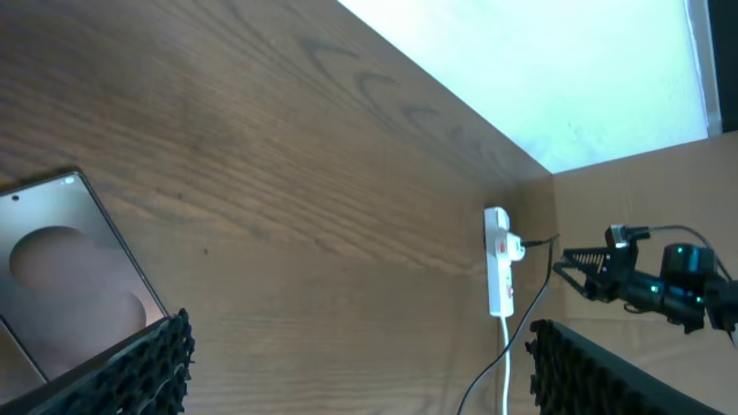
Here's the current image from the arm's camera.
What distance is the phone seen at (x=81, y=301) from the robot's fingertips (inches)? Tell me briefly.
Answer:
Estimated at 10.2 inches.
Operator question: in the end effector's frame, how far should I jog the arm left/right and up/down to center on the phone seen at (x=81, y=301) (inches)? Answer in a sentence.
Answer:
Go 7.9 inches left and 3.9 inches down.
